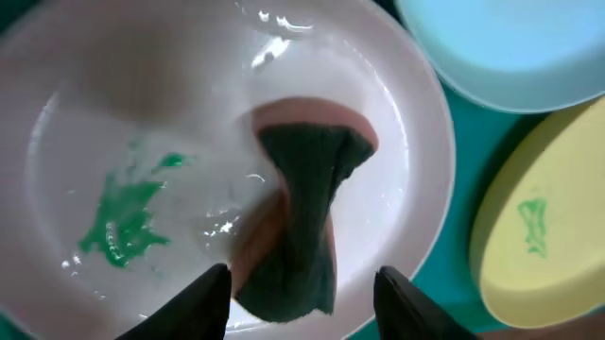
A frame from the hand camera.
(1) What's the depth of the spot at [326, 201] in this frame? Report lengths in cm.
Solution: 12.1 cm
(2) From this vantage point, how far off is the spot at [408, 202]? Report lengths in cm.
Solution: 15.6 cm
(3) I'd like to know which is nearer the camera: the spot at [469, 72] or the spot at [146, 43].
Solution: the spot at [146, 43]
(4) How much distance separates the camera from the spot at [565, 308]? Report lengths in cm.
Solution: 23.2 cm
